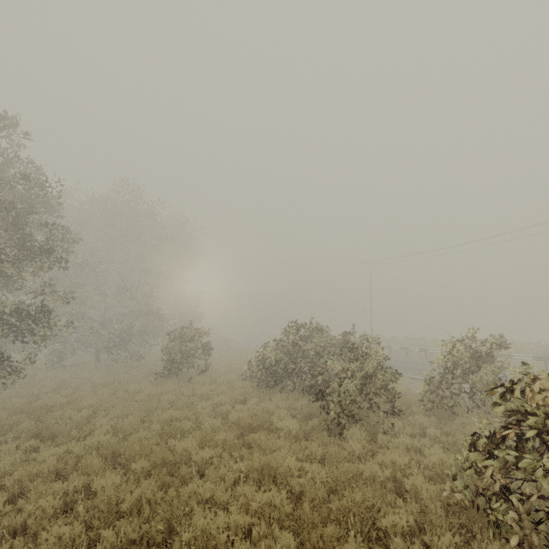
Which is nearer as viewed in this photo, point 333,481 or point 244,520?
point 244,520

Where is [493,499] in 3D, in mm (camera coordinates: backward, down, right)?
(-3922, 3217, 3131)

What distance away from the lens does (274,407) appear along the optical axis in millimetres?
10180

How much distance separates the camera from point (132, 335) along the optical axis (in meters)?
22.1

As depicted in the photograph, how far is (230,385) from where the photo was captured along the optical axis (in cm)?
1442

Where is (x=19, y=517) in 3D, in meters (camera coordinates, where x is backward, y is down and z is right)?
(-4.77, 4.23, -4.43)

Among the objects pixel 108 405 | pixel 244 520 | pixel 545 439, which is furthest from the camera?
pixel 108 405

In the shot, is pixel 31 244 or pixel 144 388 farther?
pixel 144 388

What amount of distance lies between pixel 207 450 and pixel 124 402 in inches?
269

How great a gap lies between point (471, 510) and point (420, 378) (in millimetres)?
12225

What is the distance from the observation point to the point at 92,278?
2362 centimetres

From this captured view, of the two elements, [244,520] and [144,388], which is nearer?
[244,520]

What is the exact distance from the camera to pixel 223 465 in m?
6.51

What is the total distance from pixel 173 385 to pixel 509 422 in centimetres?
1443

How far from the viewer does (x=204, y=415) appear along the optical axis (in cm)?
966

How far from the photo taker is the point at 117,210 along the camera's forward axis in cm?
2484

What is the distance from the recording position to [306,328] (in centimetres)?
1318

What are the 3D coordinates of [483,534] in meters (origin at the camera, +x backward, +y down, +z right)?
(-4.18, 3.96, 3.18)

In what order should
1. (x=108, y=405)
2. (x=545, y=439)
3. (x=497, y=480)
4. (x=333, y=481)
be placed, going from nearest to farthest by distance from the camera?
(x=545, y=439) < (x=497, y=480) < (x=333, y=481) < (x=108, y=405)

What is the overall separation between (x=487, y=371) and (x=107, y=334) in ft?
88.5

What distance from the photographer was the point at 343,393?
8070 mm

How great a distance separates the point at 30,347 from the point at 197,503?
22108 millimetres
